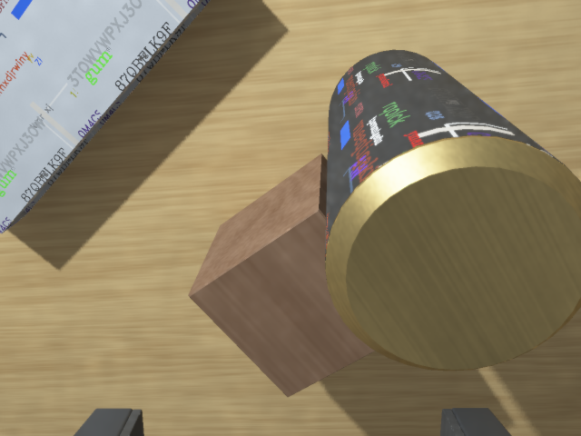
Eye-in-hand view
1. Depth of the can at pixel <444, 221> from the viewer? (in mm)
91 millimetres
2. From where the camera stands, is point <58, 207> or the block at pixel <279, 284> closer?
the block at pixel <279, 284>
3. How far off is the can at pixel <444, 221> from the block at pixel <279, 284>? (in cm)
10.2 centimetres
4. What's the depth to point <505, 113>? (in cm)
21.3 centimetres
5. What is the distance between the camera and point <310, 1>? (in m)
0.200 metres
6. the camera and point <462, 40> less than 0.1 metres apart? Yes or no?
no
